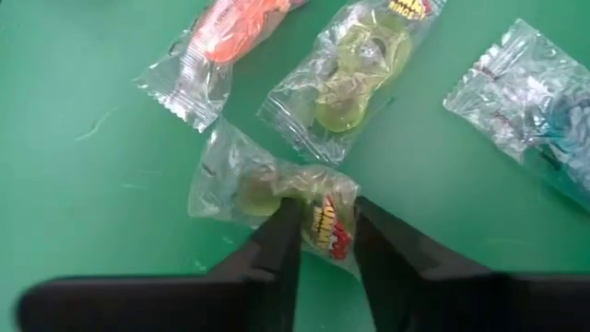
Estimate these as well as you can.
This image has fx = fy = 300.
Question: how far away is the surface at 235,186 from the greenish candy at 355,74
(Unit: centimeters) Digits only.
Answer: 5.7

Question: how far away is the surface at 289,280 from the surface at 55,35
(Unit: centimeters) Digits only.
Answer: 13.5

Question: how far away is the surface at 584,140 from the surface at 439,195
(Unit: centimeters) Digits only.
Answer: 4.8

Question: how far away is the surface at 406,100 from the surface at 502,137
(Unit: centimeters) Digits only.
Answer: 3.6

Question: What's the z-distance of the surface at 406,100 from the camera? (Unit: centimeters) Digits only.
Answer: 10.9

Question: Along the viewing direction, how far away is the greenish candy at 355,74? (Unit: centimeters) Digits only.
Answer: 10.2

